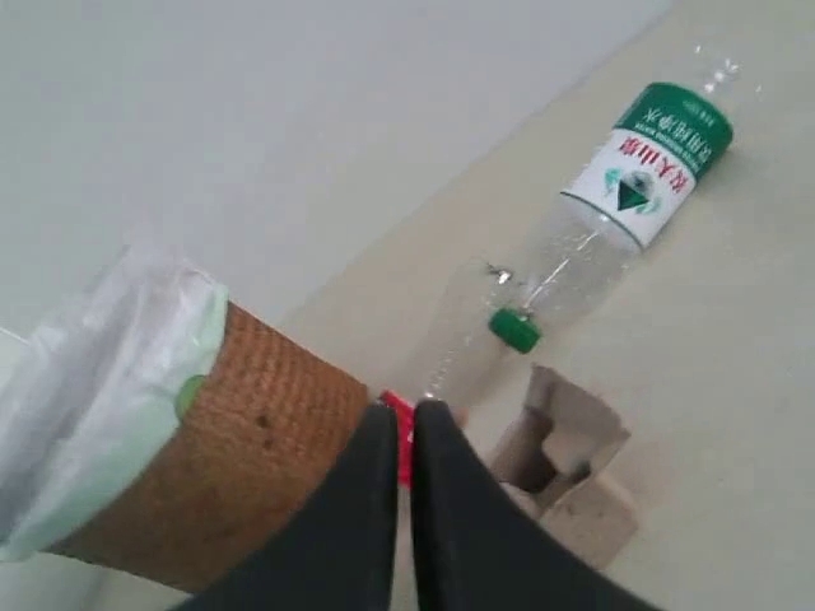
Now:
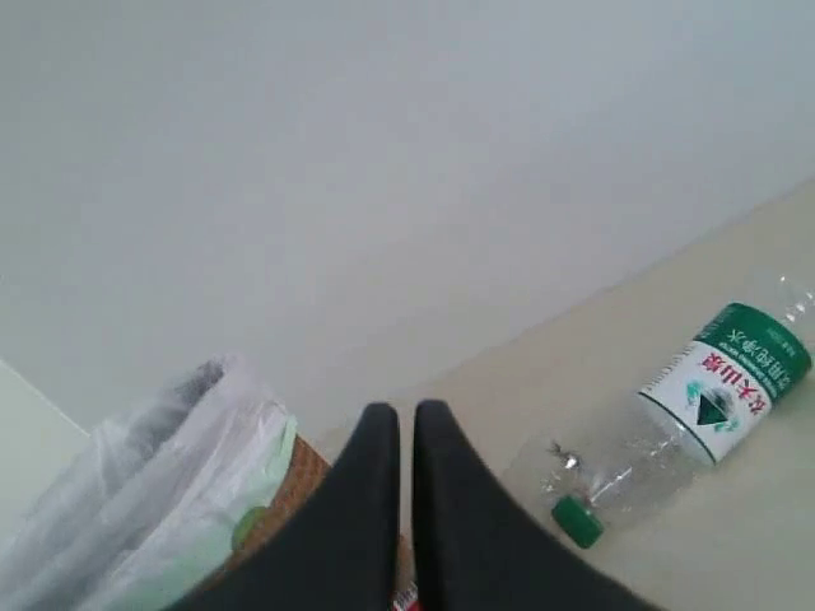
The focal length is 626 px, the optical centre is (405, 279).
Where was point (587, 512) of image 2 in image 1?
[523, 319]
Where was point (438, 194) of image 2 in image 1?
[340, 28]
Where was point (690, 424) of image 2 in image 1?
[612, 212]
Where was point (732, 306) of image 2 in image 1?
[649, 87]
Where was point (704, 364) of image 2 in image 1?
[622, 149]
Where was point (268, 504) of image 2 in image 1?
[207, 372]
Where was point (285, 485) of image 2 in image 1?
[224, 352]
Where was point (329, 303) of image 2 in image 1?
[252, 173]
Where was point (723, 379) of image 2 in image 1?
[641, 161]
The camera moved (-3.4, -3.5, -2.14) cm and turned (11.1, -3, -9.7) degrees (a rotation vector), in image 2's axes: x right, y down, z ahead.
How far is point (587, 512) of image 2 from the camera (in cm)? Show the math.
In image 1: (523, 319)
Lens distortion: small
Corrected for the turn = (523, 319) rotated by (-11.1, 3, 9.7) degrees = (543, 468)
Disparity in x = 543 - 587 = -44 px
Pixels from centre = 543 - 405 = 138 px
Depth = (focal length * move right - pixels from centre * move ahead) / disparity = (626 * (-3.4) - 138 * (-2.14)) / (-44) = (-2128.4 - (-295.32)) / (-44) = -1833.08 / (-44) = 41.7 cm
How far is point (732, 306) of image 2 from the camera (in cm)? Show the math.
In image 1: (649, 87)
Lens distortion: small
Corrected for the turn = (649, 87) rotated by (-11.1, 3, 9.7) degrees = (697, 256)
Disparity in y = 256 - 306 = -50 px
Pixels from centre = 256 - 279 = -23 px
Depth = (focal length * move down - pixels from centre * move ahead) / disparity = (626 * (-3.5) - (-23) * (-2.14)) / (-50) = (-2191 - 49.22) / (-50) = -2240.22 / (-50) = 44.8 cm
